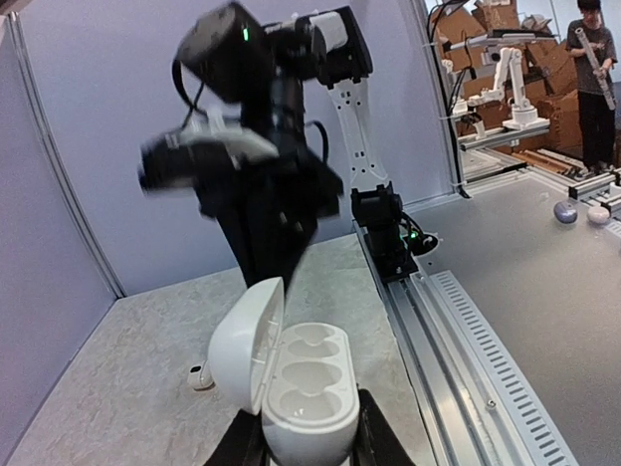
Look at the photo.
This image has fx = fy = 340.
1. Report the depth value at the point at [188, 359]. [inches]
21.2 in
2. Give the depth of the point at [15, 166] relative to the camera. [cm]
61.8 cm
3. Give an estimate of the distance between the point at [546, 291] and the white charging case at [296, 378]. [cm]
48.8 cm
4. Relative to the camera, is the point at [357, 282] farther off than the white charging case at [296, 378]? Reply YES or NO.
YES
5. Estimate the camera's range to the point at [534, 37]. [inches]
21.3 in
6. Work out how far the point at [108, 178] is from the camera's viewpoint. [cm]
80.1 cm
